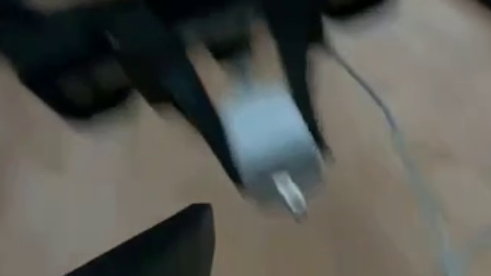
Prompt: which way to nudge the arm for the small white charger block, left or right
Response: Left

